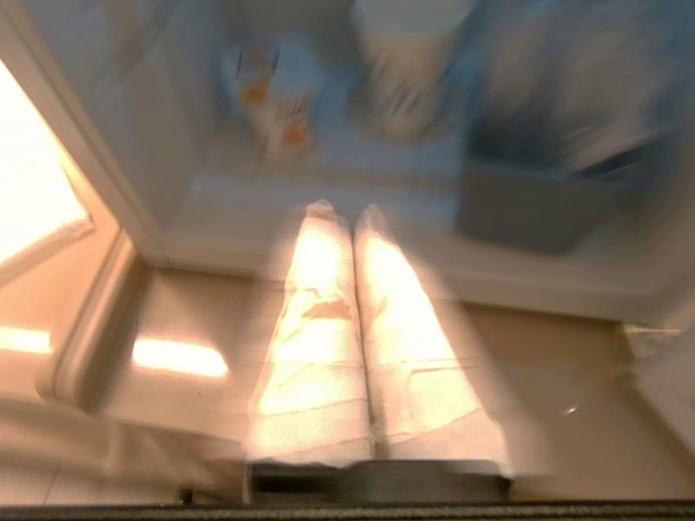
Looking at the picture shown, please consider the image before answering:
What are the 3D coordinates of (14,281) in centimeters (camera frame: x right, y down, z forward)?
(-29.0, 1.9, 39.2)

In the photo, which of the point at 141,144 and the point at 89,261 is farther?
the point at 89,261

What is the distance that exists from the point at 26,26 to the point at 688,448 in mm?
432

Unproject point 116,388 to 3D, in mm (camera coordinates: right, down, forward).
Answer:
(-171, 95, 340)

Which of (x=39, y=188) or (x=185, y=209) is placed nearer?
(x=185, y=209)

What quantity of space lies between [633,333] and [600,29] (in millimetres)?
184

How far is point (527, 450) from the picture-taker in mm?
312

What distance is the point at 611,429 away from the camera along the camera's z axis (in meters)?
0.317

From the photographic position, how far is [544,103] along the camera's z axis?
25.2cm

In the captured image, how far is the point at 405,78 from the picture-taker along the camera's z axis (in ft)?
1.083

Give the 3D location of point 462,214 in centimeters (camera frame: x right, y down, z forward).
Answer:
(7.0, -2.8, 30.0)

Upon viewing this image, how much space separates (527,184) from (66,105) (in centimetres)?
24.8

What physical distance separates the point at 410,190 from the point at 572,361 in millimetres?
162

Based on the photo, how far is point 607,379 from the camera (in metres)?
0.333

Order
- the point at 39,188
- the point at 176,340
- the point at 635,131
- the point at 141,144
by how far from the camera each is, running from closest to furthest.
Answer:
1. the point at 635,131
2. the point at 141,144
3. the point at 176,340
4. the point at 39,188

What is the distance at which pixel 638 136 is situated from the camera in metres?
0.234

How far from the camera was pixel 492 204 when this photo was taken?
28.3cm

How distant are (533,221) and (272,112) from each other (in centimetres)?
18.7

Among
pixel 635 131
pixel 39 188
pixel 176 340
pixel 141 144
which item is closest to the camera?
pixel 635 131

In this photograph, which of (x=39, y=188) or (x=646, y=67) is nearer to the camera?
(x=646, y=67)

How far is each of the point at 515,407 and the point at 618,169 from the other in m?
0.162

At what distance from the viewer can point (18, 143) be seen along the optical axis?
49.1 centimetres

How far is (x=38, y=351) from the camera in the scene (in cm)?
35.6
